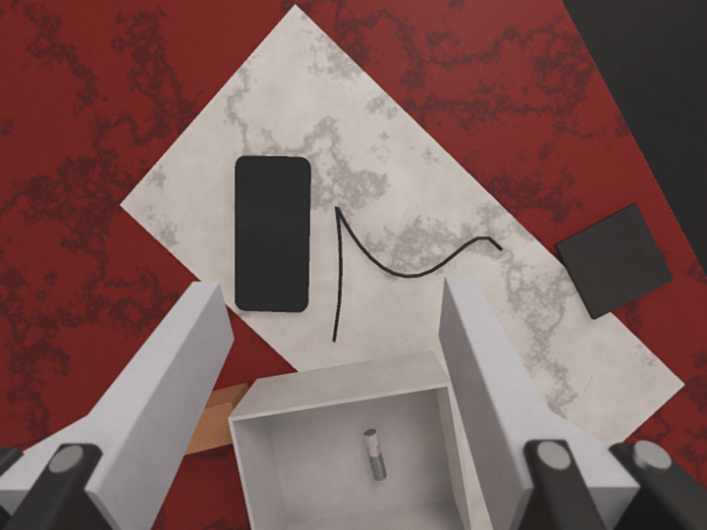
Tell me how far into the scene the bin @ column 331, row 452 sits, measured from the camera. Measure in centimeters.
39.8
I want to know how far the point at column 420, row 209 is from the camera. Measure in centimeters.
37.8
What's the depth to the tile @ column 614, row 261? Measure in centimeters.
37.1
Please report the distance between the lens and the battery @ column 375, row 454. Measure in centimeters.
38.2
